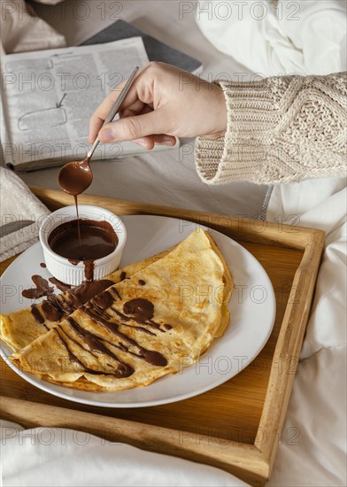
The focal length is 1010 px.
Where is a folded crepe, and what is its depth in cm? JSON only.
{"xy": [140, 324], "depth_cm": 85.5}
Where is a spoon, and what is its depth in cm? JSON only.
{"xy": [81, 168], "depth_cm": 94.8}
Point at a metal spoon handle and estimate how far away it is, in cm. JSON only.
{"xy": [114, 109], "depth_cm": 94.1}
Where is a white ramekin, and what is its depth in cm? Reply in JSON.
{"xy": [64, 263], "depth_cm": 88.4}
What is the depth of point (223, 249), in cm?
94.2
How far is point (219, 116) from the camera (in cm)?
93.5
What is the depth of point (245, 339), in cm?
85.6
